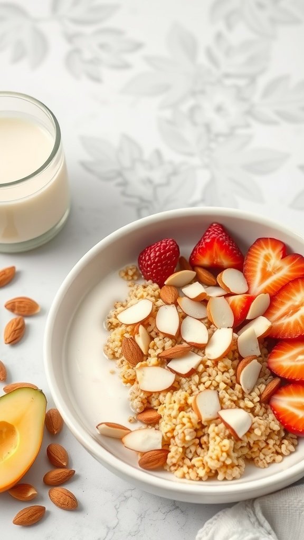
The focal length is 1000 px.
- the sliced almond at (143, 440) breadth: 1.4 cm.
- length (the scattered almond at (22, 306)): 2.3 cm.
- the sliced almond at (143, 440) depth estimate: 57.6 cm.
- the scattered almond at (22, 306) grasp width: 1.2 cm.
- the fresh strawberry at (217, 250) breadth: 3.1 cm.
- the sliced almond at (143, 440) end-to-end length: 2.3 cm.
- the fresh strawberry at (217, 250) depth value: 62.0 cm.
